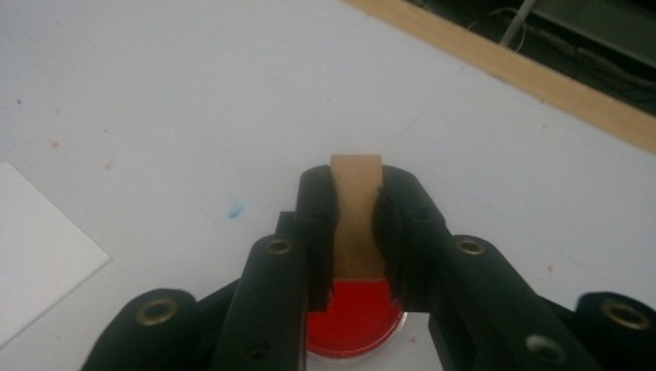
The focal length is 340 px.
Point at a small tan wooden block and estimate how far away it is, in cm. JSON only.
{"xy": [356, 167], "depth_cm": 10.3}
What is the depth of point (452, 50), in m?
0.37
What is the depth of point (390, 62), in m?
0.33
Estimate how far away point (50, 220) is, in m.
0.20
